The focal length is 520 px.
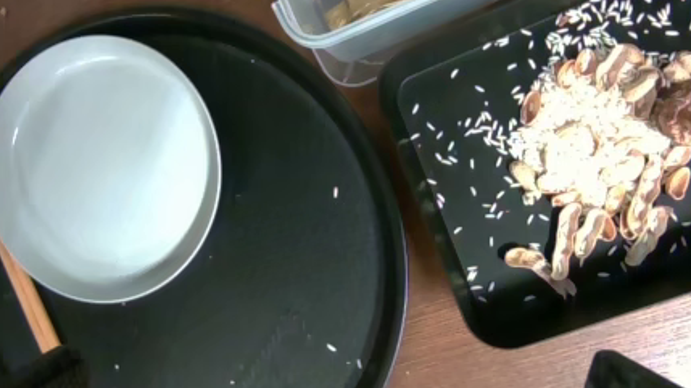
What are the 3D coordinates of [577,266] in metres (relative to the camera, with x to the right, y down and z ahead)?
(0.145, 0.045, 0.331)

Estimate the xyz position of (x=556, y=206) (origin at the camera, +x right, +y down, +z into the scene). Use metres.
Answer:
(0.133, 0.008, 0.332)

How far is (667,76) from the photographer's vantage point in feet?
1.03

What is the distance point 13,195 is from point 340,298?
0.861ft

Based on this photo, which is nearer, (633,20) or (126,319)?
(633,20)

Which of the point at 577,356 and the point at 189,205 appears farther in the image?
the point at 189,205

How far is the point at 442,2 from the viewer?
0.26 meters

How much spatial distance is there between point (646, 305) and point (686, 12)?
7.00 inches

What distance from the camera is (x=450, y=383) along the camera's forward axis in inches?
13.84

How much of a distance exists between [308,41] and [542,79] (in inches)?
6.37

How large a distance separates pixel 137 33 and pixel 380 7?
0.18 meters

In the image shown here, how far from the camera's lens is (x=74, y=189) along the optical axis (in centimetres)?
38.3

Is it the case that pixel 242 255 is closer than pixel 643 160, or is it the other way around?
pixel 643 160

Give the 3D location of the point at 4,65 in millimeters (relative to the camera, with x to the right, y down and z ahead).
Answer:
(-266, -100, 396)

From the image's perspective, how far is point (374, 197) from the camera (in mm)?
348

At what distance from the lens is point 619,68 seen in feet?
1.04

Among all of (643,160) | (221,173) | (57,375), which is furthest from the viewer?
(221,173)

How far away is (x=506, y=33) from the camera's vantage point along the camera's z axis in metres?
0.33

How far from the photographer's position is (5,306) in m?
0.40

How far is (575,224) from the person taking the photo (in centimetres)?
32.7

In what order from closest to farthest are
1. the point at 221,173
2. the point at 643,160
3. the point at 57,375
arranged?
the point at 57,375 → the point at 643,160 → the point at 221,173

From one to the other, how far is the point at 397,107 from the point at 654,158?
0.525 ft

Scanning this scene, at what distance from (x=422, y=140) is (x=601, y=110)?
0.361 feet
